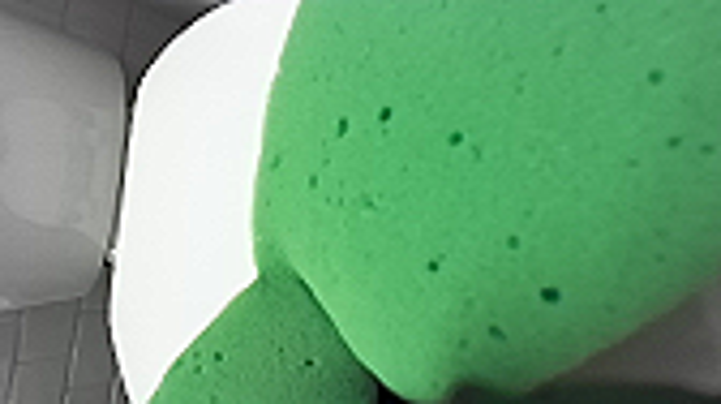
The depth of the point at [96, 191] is 46 cm.
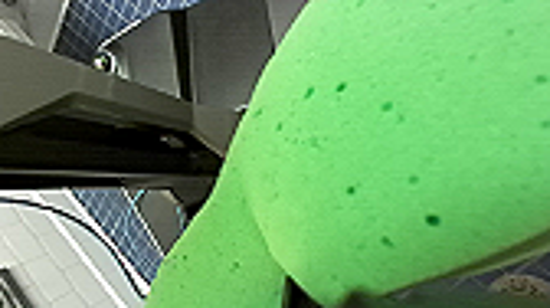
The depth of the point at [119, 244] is 104 cm.
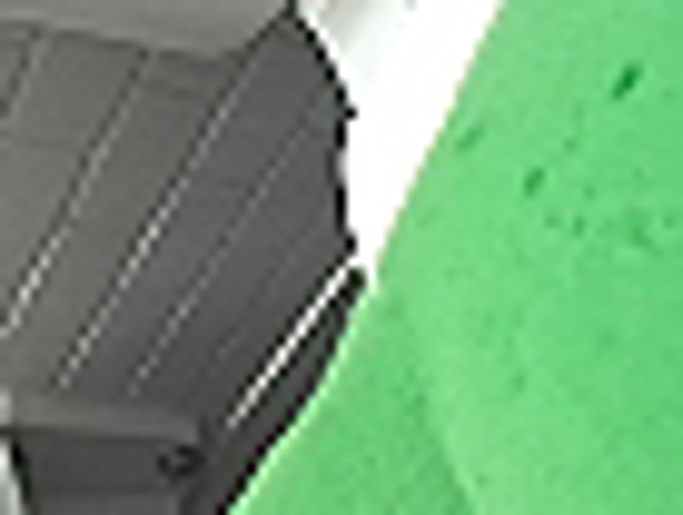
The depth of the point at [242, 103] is 79 cm.
